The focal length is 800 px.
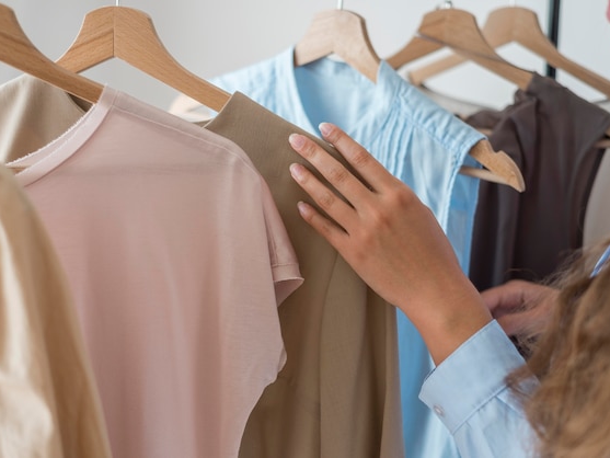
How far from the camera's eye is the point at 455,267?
67cm

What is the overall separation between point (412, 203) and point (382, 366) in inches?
5.6

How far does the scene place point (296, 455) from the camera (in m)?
0.68

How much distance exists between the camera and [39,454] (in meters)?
0.41

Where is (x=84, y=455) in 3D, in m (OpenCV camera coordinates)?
(-0.12, 0.13, 0.45)

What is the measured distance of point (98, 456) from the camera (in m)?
0.44

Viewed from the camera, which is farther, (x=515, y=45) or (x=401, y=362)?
(x=515, y=45)

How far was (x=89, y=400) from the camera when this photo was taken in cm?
45

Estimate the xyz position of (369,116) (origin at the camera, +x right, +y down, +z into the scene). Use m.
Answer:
(0.07, -0.13, 0.89)

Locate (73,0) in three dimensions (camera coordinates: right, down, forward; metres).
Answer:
(-0.37, -0.36, 1.26)

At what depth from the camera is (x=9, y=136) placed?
642 mm

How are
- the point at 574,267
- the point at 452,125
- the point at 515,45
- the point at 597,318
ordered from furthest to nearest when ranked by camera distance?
the point at 515,45 → the point at 452,125 → the point at 574,267 → the point at 597,318

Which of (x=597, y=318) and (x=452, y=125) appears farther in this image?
(x=452, y=125)

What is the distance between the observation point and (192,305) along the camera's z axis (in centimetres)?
61

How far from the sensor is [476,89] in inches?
61.0

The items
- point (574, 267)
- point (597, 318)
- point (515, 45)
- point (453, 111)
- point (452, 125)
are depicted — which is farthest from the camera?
point (515, 45)

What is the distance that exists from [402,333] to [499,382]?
0.22 meters

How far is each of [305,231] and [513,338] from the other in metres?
0.38

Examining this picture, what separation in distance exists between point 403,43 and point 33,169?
1102 mm

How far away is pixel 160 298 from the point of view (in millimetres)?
594

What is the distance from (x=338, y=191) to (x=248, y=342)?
145mm

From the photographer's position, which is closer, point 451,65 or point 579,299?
point 579,299

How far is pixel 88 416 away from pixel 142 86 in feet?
3.47
